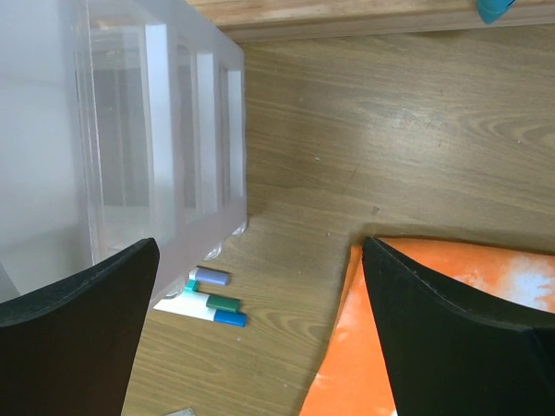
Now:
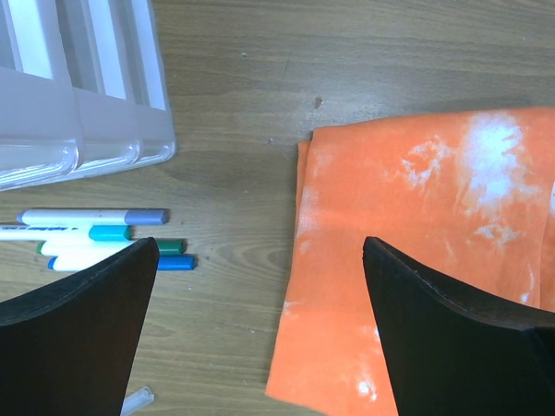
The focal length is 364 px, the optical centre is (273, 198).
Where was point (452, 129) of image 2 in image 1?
[492, 267]
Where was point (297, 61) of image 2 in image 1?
[363, 172]
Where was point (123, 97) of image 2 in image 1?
[215, 210]
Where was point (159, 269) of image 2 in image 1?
[215, 319]
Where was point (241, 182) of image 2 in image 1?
[296, 263]
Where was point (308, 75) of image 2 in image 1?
[371, 185]
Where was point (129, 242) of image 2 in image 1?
[195, 293]
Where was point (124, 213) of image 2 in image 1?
[195, 270]
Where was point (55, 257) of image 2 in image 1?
hidden
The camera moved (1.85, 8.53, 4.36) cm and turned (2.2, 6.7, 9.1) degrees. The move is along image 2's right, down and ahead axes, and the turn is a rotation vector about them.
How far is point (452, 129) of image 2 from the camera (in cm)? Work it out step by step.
In image 1: (492, 267)
Lens distortion: small
With the camera's turn undone = (492, 267) rotated by (-2.2, -6.7, -9.1) degrees = (447, 246)
Disparity in y = 246 − 129 = 117 px
Pixels from centre = 246 − 198 = 48 px
Depth = (focal length × move down − pixels from centre × move ahead) ÷ disparity = (364 × 8.53 − 48 × 4.36) ÷ 117 = (3104.92 − 209.28) ÷ 117 = 2895.64 ÷ 117 = 24.7 cm
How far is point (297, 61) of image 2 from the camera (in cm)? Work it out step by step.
In image 1: (363, 172)
Lens distortion: small
With the camera's turn undone = (363, 172) rotated by (-2.2, -6.7, -9.1) degrees = (315, 176)
Disparity in y = 176 − 61 = 115 px
Pixels from centre = 176 − 198 = -22 px
Depth = (focal length × move down − pixels from centre × move ahead) ÷ disparity = (364 × 8.53 − (-22) × 4.36) ÷ 115 = (3104.92 − (-95.92)) ÷ 115 = 3200.84 ÷ 115 = 27.8 cm
